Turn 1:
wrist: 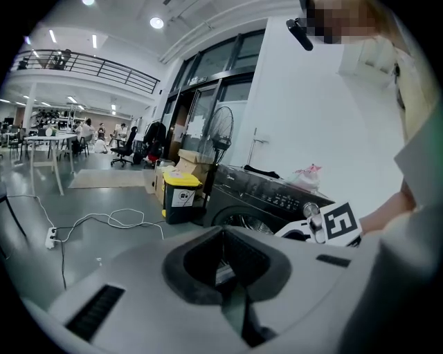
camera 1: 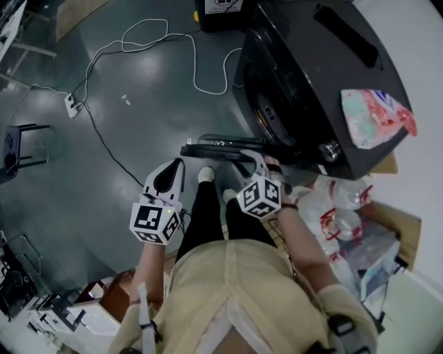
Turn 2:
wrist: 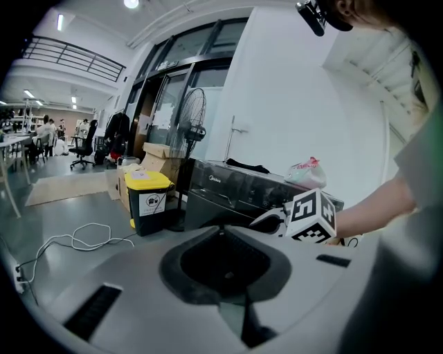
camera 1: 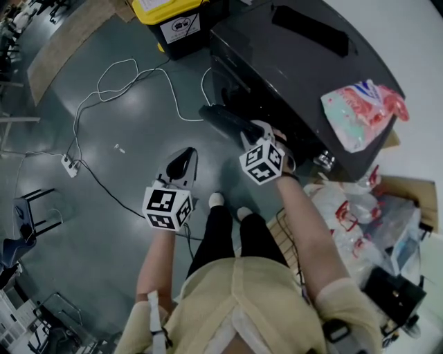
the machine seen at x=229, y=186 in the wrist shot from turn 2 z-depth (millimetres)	346
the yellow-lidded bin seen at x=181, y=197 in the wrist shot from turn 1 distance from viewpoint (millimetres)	1037
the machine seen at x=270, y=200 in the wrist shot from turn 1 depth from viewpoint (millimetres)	412
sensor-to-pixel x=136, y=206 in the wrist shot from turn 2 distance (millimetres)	676
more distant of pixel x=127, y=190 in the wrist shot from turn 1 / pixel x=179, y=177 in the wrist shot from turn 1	pixel x=127, y=190 in the wrist shot from turn 1
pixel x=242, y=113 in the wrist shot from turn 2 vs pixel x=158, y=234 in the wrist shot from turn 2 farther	pixel x=242, y=113 in the wrist shot from turn 2
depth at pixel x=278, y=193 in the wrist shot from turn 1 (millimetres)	396
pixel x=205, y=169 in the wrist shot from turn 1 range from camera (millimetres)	1634
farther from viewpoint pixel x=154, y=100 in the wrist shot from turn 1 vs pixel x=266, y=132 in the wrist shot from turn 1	pixel x=154, y=100 in the wrist shot from turn 1
